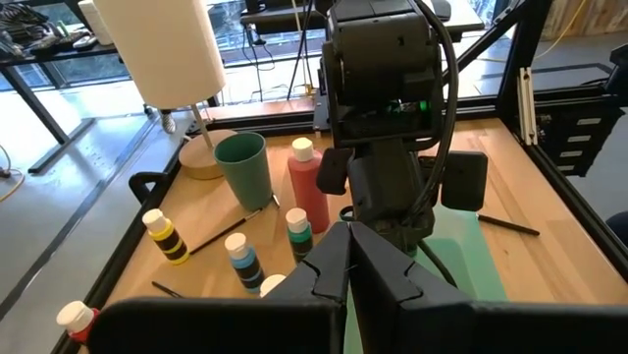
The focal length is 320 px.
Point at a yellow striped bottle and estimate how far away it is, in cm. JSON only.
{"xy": [164, 235], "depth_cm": 46.3}
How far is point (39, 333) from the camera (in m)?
1.371
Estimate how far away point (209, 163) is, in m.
0.647
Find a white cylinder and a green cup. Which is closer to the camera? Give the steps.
White cylinder: pixel (160, 29), depth ≈ 47.1 cm
Green cup: pixel (240, 150), depth ≈ 54.9 cm
Depths: 47.1 < 54.9
Answer: white cylinder
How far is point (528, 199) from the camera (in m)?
0.518
